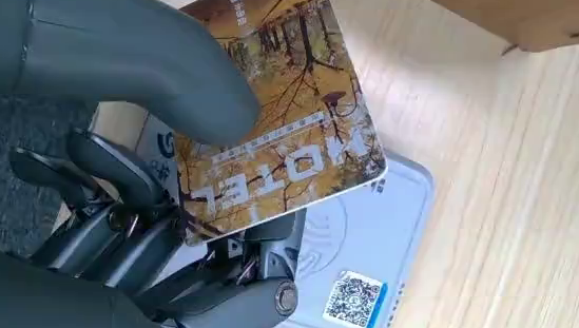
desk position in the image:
565,259
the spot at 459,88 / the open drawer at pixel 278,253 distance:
not found
